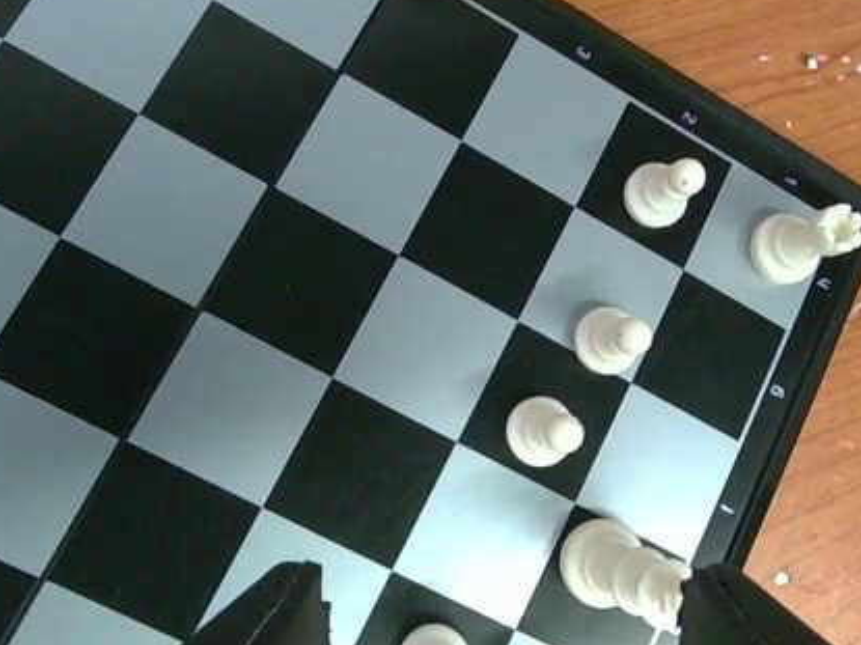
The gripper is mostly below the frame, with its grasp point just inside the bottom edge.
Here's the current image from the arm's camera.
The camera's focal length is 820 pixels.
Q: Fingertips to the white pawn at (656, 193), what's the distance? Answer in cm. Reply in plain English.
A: That's about 12.3 centimetres.
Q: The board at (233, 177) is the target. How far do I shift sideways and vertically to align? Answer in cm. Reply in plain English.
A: 6.1 centimetres left and 2.5 centimetres up, then it's aligned.
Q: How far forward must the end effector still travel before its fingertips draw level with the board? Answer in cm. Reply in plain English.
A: About 10.4 centimetres along the axis.
